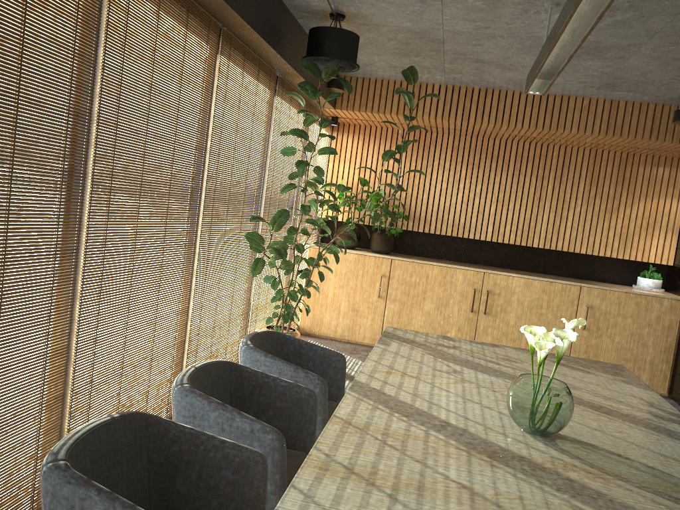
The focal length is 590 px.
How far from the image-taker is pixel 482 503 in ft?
6.35

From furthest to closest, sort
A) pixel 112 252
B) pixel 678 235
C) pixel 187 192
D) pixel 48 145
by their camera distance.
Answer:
pixel 678 235 → pixel 187 192 → pixel 112 252 → pixel 48 145

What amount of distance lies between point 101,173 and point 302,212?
8.54 ft

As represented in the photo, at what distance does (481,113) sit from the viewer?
716cm

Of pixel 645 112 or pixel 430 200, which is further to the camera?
pixel 430 200

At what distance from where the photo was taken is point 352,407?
2717 millimetres

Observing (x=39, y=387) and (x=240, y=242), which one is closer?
(x=39, y=387)

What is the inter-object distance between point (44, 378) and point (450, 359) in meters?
2.42

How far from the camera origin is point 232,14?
13.5 feet

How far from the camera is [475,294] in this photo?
25.3ft

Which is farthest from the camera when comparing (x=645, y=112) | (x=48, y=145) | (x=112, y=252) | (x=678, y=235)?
(x=678, y=235)

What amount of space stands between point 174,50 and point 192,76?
0.31 m

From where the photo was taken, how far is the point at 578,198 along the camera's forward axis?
8077 millimetres

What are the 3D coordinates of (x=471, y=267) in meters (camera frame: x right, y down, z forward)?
(1.76, 0.16, 7.88)

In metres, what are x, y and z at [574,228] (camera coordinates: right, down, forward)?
(3.22, -0.36, 8.11)

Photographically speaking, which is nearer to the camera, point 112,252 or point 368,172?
point 112,252

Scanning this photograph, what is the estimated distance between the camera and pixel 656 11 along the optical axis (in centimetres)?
417

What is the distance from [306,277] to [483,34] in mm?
2973

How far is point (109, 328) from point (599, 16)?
3.11 metres

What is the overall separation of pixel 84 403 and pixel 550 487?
2.53m

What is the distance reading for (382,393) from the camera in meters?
2.98

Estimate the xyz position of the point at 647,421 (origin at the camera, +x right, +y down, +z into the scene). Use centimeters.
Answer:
(162, 88, 310)

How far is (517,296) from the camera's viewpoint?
7.72 m
